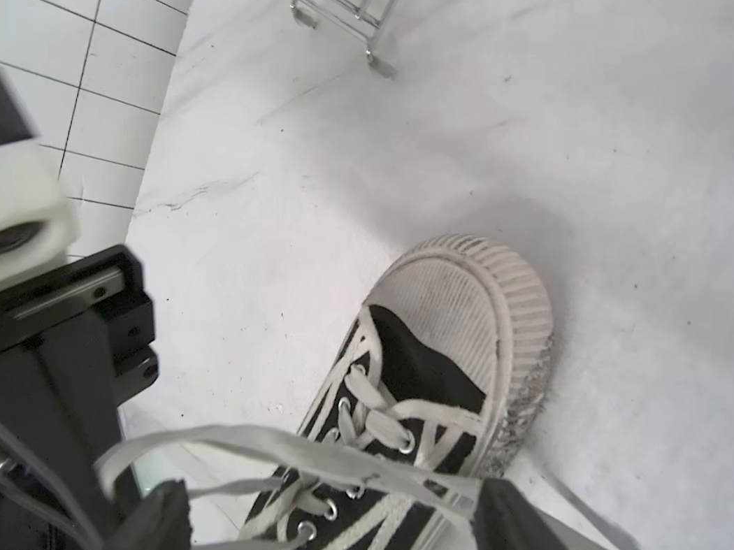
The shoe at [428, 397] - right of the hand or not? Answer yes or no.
yes
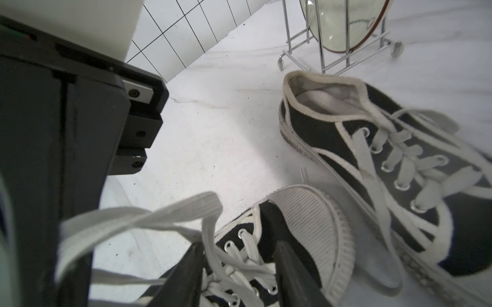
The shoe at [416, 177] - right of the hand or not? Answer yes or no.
yes
